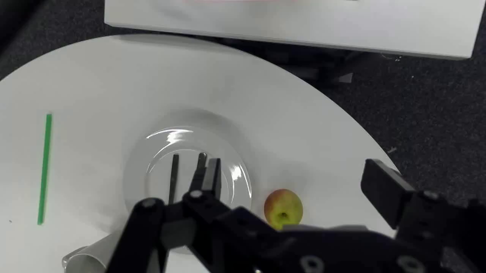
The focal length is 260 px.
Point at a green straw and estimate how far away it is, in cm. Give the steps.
Position in the image: (49, 116)
Edges: (40, 225), (49, 114)
Size in the image = sqrt((49 - 40)^2 + (225 - 114)^2) = 111 px
Real size: about 25.1 cm
Depth = focal length * real size / size in the image = 260 * 25.1 / 111 = 58.8 cm
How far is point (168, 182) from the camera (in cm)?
50.5
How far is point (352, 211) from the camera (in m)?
0.469
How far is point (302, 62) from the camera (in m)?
1.050
